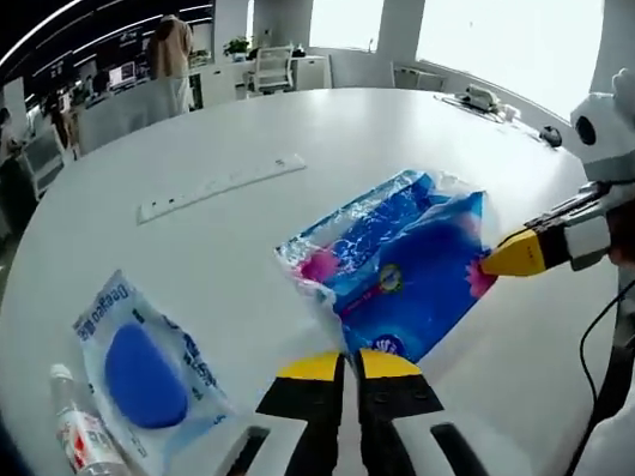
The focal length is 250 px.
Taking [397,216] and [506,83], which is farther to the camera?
[506,83]

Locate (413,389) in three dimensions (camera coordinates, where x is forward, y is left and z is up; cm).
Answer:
(6.8, -3.0, -5.0)

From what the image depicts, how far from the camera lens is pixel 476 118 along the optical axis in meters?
0.866

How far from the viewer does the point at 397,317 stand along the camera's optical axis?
0.134 meters

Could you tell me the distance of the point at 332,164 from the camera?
0.431 meters

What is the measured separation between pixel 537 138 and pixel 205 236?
149.5 cm

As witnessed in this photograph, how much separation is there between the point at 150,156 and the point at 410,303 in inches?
24.30

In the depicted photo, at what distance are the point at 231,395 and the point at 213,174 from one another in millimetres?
349

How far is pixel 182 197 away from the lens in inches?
14.11

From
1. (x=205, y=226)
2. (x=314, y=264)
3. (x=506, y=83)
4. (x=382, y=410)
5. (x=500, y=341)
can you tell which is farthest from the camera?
(x=506, y=83)

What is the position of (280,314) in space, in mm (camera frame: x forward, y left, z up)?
(225, 35, -70)

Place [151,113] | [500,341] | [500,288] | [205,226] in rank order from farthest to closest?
[151,113] > [205,226] > [500,288] > [500,341]

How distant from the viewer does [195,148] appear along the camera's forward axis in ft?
1.621

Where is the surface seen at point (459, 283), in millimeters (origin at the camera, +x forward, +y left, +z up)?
(145, -92, -30)

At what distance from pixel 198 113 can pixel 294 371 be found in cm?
88.1

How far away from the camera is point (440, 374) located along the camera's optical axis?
17.7 cm

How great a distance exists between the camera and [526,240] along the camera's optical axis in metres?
0.117

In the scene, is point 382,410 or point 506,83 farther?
point 506,83

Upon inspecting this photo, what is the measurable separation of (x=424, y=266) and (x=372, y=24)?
3.506 metres

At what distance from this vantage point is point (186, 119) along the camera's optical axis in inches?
26.52

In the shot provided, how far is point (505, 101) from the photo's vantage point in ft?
4.791

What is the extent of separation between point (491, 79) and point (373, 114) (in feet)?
6.164
